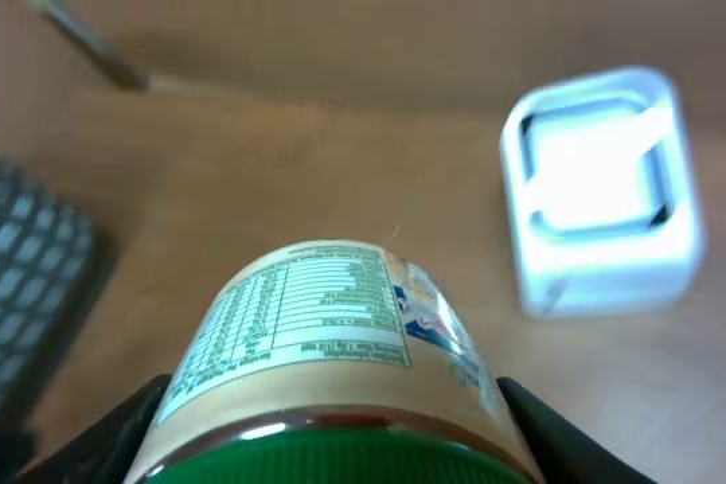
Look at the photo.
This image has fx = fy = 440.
Where is the lid at <320, 456> left-right relative to the gripper fingers, and how far?

0.003m left, roughly.

